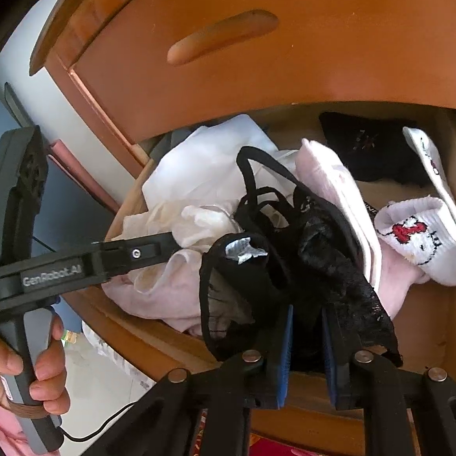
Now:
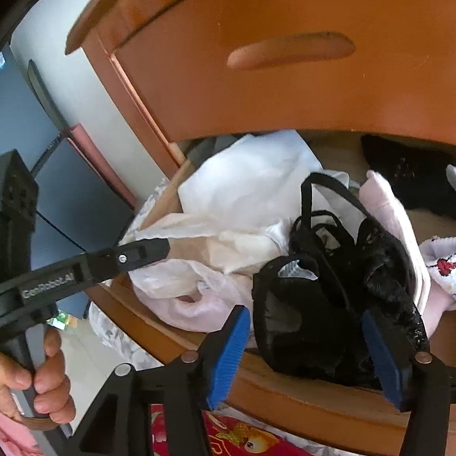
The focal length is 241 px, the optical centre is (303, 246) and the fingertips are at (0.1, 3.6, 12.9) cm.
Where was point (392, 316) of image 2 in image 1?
[338, 292]
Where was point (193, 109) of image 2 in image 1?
[146, 109]
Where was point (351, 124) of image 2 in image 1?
[289, 97]
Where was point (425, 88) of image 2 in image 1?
[357, 47]
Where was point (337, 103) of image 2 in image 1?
[271, 78]
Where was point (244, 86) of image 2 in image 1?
[185, 78]
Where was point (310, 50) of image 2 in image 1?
[237, 31]
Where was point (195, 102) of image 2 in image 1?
[146, 102]
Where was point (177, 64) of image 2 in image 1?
[126, 68]
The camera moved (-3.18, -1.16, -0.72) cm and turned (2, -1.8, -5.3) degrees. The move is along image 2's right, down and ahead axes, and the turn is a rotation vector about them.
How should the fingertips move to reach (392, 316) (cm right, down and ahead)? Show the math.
In image 1: (338, 292)
Lens distortion: too large to triangulate
Depth by eye: about 12.8 cm
Right of the camera: about 5.1 cm
Down from the camera: about 4.1 cm
Offset = (right, down, depth) - fingertips = (5.1, 4.1, 12.8) - (0.1, 3.6, 12.9) = (5.0, 0.5, -0.1) cm
If I closed now, would that point be between the fingertips? maybe
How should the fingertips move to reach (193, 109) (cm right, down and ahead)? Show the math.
In image 1: (146, 109)
Lens distortion: too large to triangulate
Depth by eye: about 19.4 cm
Right of the camera: about -11.0 cm
Down from the camera: about -13.6 cm
Offset = (right, down, depth) - fingertips = (-11.0, -13.6, 19.4) - (0.1, 3.6, 12.9) = (-11.1, -17.2, 6.5) cm
If I closed now, would that point be between the fingertips? no
